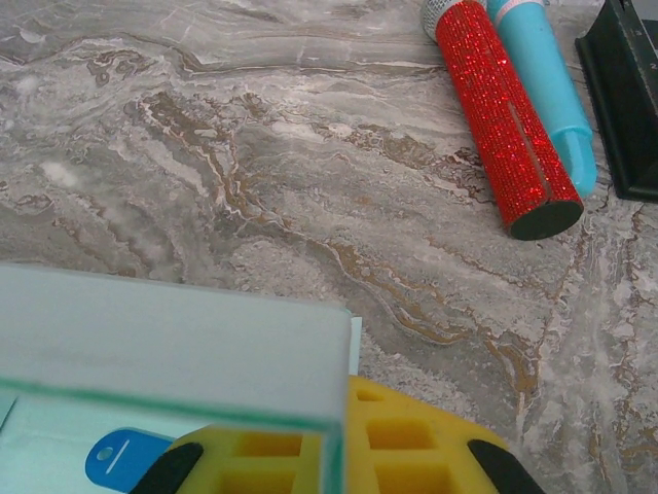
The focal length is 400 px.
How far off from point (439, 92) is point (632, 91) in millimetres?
122

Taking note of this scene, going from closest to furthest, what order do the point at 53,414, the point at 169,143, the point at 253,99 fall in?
1. the point at 53,414
2. the point at 169,143
3. the point at 253,99

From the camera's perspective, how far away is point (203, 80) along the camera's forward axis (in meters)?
0.312

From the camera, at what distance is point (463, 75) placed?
0.266 m

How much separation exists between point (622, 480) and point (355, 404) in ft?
0.532

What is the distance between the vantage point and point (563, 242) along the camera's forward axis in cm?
23.0

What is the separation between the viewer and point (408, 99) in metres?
0.299

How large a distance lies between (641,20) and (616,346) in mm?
241

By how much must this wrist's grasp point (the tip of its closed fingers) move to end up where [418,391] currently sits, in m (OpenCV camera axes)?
(0.040, 0.031, 0.091)

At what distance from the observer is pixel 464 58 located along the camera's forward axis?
270 millimetres

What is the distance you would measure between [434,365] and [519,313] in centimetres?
5.5

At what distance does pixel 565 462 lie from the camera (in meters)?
0.168

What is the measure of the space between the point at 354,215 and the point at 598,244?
0.465ft

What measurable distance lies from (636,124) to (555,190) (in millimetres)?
98

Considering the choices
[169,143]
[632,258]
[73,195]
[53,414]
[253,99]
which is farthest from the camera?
[253,99]

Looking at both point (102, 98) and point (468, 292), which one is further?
point (102, 98)

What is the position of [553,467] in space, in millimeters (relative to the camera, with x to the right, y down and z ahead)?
(94, 93, 168)

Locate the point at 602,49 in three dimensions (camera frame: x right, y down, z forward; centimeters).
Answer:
(20.6, -14.9, 30.0)

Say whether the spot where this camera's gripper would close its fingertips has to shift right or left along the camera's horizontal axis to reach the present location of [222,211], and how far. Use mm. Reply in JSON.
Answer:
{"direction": "left", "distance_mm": 66}

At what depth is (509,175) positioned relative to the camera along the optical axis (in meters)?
0.217

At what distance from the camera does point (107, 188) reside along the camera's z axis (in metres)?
0.252

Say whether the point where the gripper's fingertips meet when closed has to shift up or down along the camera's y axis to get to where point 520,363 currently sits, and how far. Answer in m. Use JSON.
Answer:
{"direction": "down", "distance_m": 0.020}

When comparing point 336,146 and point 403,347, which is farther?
point 336,146

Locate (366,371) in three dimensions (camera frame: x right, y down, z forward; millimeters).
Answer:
(17, 58, 190)

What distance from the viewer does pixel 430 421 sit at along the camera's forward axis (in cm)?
7.0

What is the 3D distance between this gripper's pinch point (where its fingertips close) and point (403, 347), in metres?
0.109

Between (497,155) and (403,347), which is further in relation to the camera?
(497,155)
